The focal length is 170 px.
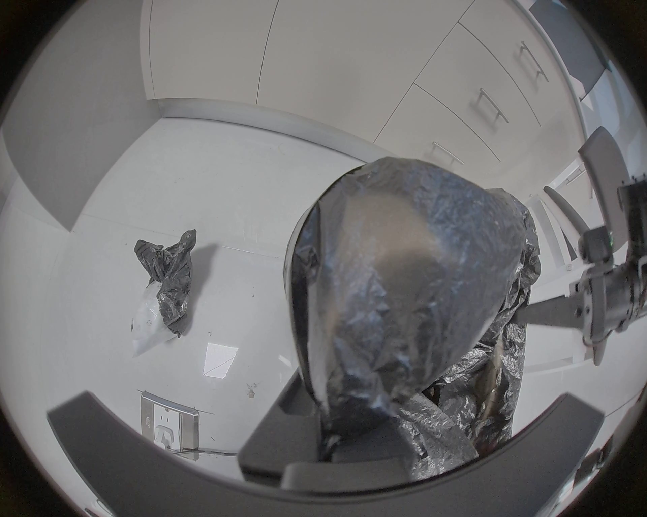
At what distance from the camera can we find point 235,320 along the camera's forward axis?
28.3 centimetres

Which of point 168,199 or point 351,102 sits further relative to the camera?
point 351,102

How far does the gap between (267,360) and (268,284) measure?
0.465 feet

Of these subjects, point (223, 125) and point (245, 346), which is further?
point (223, 125)

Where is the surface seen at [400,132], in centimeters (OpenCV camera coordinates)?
(23.5, -38.5, 43.0)

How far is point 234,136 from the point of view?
44.7 cm

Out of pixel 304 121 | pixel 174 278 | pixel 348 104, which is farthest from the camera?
pixel 304 121

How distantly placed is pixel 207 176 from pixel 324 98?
0.373m

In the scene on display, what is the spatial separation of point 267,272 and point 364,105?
0.502 metres

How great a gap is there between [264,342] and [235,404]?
0.126 m

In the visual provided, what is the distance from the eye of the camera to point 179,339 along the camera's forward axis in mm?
234

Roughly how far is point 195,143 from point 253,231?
37.2cm

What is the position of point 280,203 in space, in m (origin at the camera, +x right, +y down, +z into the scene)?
(-0.104, -0.136, 0.409)

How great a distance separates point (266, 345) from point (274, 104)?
606 mm

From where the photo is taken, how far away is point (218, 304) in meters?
0.283

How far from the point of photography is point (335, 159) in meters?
0.549

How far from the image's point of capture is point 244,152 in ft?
1.421

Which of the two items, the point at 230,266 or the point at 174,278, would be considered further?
the point at 230,266

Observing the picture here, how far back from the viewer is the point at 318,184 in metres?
0.474

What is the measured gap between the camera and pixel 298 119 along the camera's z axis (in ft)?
1.456

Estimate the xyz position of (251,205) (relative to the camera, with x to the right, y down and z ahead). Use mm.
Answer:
(-167, -124, 379)

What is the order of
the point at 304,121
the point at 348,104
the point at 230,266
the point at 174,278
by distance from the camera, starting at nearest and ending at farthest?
the point at 174,278 → the point at 230,266 → the point at 348,104 → the point at 304,121

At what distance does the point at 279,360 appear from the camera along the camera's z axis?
0.283 meters
